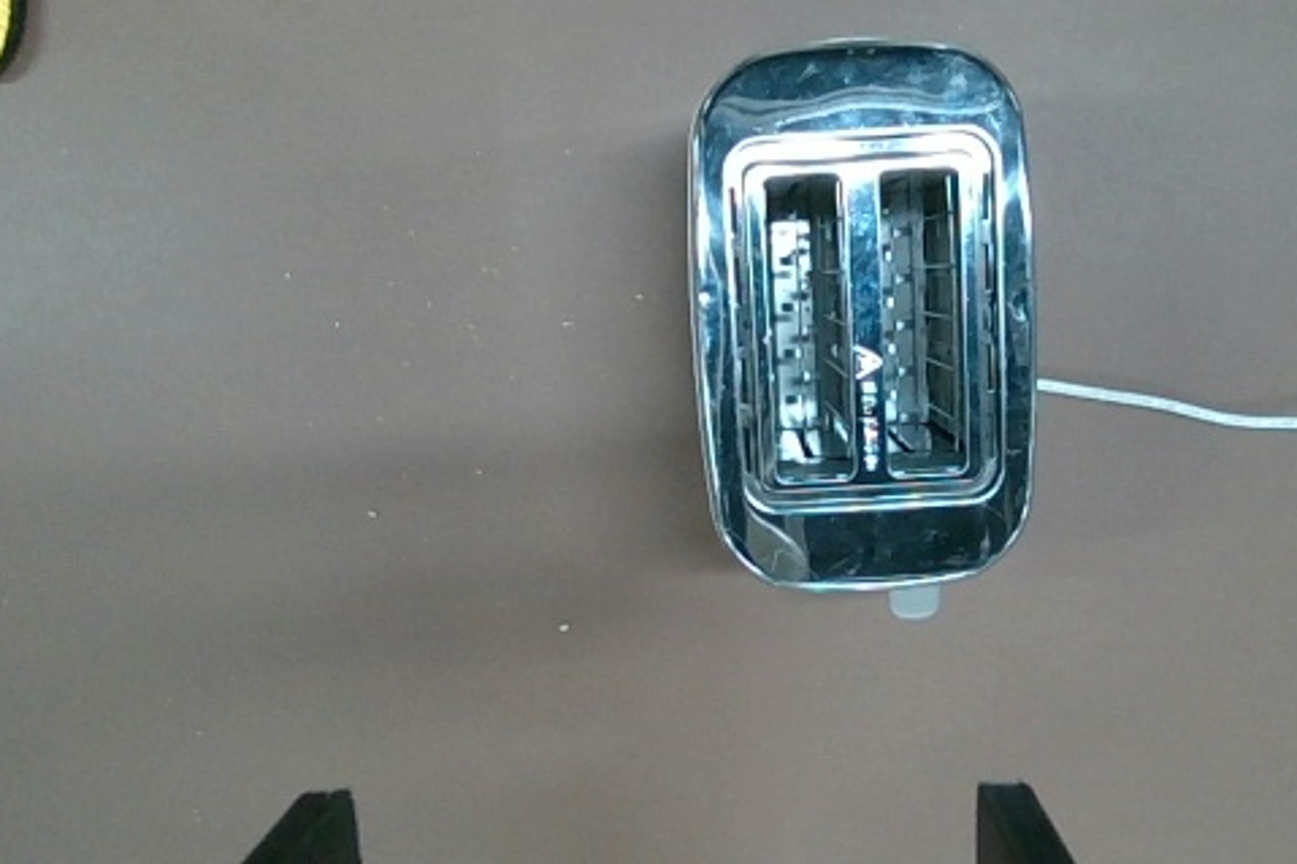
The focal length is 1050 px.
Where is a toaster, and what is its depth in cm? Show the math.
Pixel: (859, 215)
Edge pixels: (856, 41), (870, 588)
Span in the image = sqrt((870 - 856)^2 + (588 - 41)^2) = 547 px
True span: about 24.7 cm
Distance from the camera = focal length * true span / span in the image = 1050 * 24.7 / 547 = 47.4 cm
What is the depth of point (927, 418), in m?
0.569
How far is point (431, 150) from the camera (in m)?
0.635
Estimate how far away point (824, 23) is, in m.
0.625
